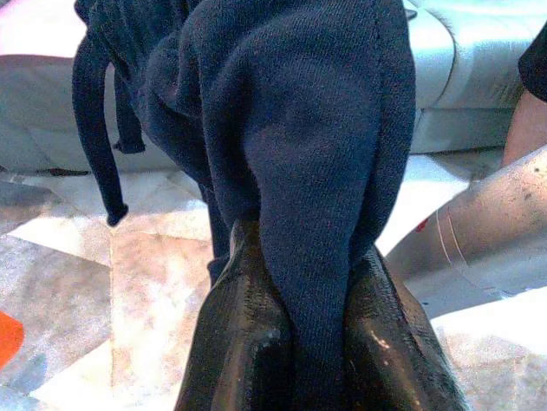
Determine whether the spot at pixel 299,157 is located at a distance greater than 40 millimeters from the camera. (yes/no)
Yes.
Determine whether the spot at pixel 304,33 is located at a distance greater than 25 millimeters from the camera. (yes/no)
Yes.
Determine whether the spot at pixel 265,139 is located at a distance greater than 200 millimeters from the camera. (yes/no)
No.
